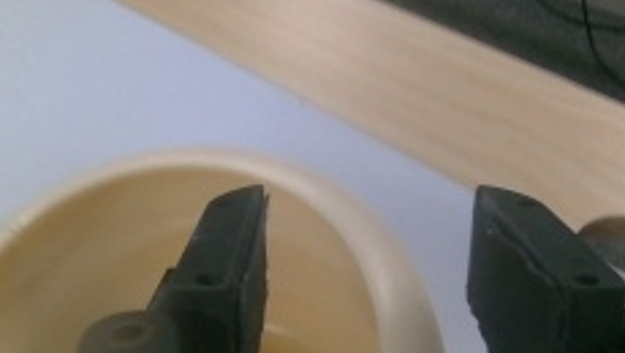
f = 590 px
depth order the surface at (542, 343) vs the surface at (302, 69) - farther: surface at (302, 69)
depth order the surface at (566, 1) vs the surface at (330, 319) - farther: surface at (566, 1)
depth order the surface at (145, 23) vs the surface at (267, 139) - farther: surface at (145, 23)
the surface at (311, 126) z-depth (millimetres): 259
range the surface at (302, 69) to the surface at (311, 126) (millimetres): 65
